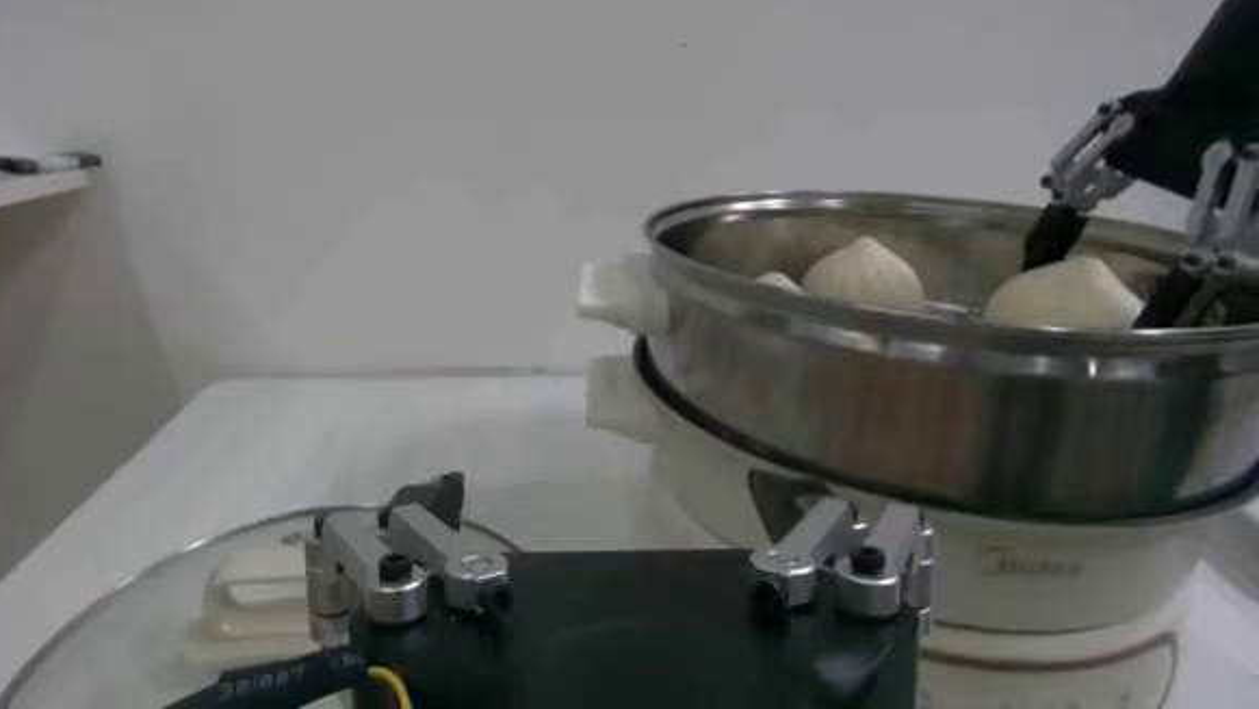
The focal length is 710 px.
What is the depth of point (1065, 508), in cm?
25.6
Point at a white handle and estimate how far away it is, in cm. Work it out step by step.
Position in the image: (620, 298)
Endpoints: (579, 293), (664, 293)
Span in the image = 664 - 579 = 85 px
True span ≈ 4.2 cm
Distance = focal length · true span / span in the image = 710 · 4.2 / 85 = 35.1 cm
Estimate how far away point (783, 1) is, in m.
0.633
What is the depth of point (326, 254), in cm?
68.8
